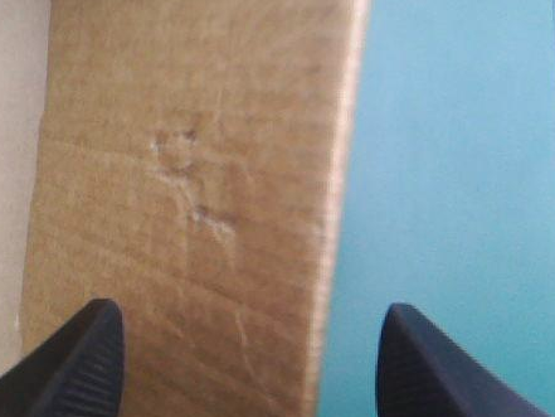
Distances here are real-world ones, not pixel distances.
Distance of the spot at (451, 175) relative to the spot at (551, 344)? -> A straight line from the spot at (551, 344) to the spot at (451, 175) would be 6.7 centimeters long.
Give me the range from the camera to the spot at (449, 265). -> From the viewpoint of this photo, the spot at (449, 265) is 21.1 centimeters away.
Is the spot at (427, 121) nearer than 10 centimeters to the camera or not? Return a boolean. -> False
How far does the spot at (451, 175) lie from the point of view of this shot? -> The distance from the camera to the spot at (451, 175) comes out to 20.8 centimeters.
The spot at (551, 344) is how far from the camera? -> The spot at (551, 344) sits 21.7 centimeters from the camera.
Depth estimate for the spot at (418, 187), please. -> The distance from the camera to the spot at (418, 187) is 20.7 centimeters.
